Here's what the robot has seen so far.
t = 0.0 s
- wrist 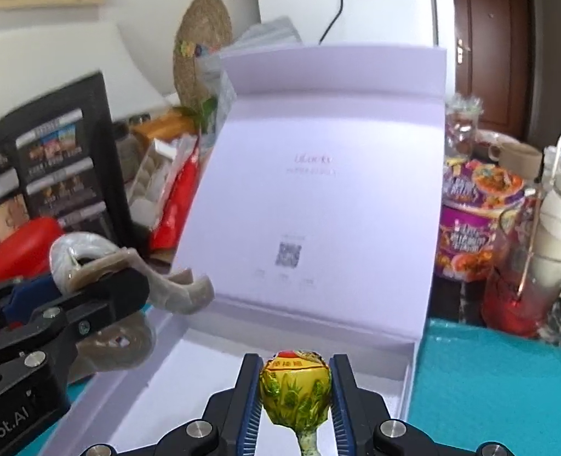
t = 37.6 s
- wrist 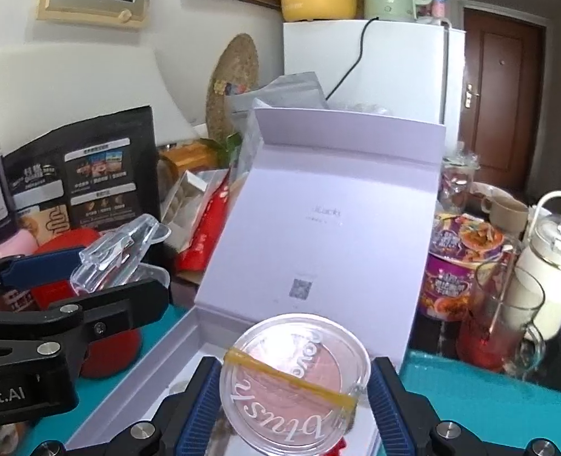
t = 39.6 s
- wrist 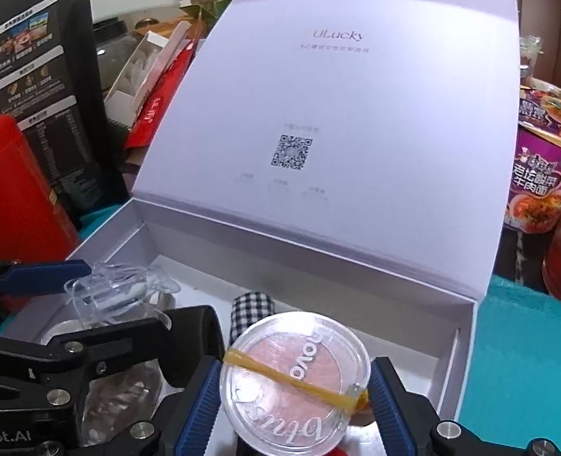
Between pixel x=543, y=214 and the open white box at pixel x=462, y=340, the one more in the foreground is the open white box at pixel x=462, y=340.
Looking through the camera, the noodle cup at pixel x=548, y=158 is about 19 centimeters away.
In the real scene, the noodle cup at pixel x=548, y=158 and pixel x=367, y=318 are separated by 18 centimeters, point to point.
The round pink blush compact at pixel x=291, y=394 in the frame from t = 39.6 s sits 10 centimeters from the camera.
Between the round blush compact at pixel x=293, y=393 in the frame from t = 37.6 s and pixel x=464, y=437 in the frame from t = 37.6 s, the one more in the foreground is pixel x=464, y=437 in the frame from t = 37.6 s.
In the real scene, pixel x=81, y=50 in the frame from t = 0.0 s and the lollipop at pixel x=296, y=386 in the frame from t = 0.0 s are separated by 60 centimeters, point to point.
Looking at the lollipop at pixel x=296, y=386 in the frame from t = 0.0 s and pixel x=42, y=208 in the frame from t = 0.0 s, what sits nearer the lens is the lollipop at pixel x=296, y=386 in the frame from t = 0.0 s.
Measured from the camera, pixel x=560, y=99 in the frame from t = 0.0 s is 204 centimeters away.
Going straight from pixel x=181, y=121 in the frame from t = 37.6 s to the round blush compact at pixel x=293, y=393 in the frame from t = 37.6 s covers 56 centimeters.
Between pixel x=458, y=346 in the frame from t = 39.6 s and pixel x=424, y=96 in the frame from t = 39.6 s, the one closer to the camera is pixel x=458, y=346 in the frame from t = 39.6 s.
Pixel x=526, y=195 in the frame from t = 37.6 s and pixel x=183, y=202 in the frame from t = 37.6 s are 362 centimeters apart.
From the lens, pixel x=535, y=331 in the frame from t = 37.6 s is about 26 centimeters away.
